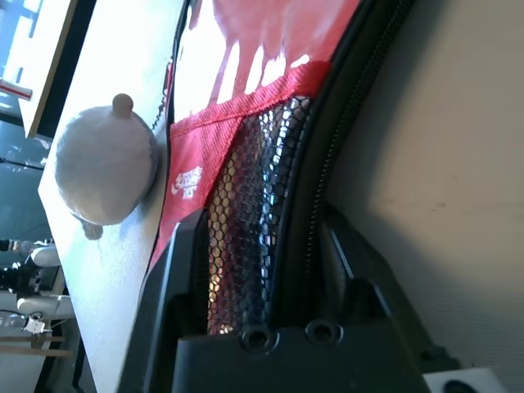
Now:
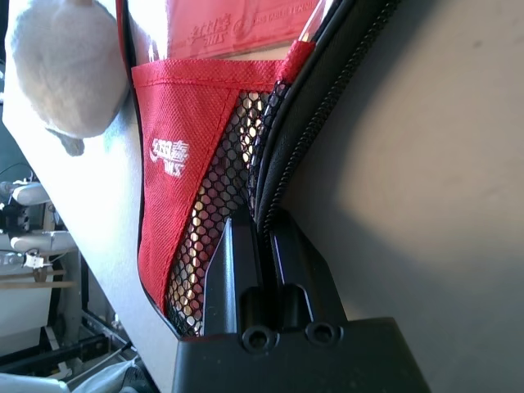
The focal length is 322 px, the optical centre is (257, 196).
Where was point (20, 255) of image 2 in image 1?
[23, 317]
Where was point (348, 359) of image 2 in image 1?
on the gripper
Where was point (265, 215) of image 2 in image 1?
moved
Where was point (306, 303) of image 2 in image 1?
on the gripper
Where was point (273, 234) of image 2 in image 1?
on the gripper
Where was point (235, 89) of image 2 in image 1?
moved
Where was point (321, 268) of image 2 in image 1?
on the gripper
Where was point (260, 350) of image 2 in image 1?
on the gripper
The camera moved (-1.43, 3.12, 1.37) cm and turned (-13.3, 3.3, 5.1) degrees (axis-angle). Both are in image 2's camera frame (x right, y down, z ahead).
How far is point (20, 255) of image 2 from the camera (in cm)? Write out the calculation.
In image 1: (23, 317)
Lens distortion: small
Corrected for the turn = (23, 317) rotated by (13.3, -3.3, -5.1) degrees = (18, 261)
Shift in y = 261 - 255 = 6 px, too small to triangulate
Depth ≈ 121.9 cm
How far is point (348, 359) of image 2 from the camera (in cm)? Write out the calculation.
In image 1: it moves with the camera, so can't triangulate
Depth ≈ 5.8 cm
